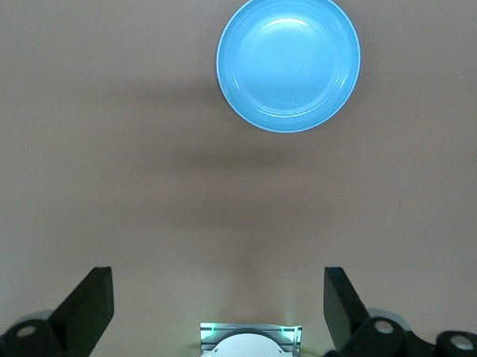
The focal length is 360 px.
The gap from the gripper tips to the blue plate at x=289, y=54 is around 39.4 cm.
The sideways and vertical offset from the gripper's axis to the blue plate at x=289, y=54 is 7.7 cm to the right and 15.1 cm up.
